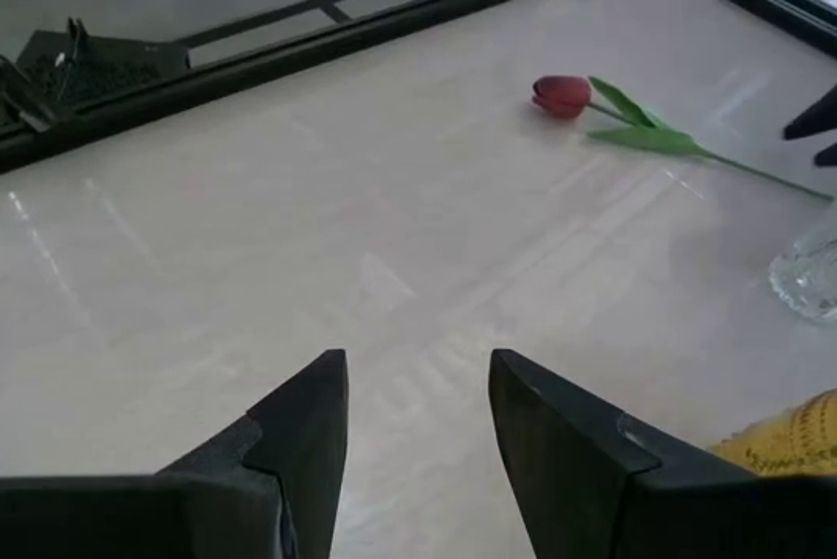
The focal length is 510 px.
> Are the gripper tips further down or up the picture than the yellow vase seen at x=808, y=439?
up
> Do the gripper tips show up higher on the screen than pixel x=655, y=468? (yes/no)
yes
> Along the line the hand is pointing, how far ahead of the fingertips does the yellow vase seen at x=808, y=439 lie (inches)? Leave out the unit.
2.6
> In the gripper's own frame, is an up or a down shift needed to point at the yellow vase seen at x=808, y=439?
down
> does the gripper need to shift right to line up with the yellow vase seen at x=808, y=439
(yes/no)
yes
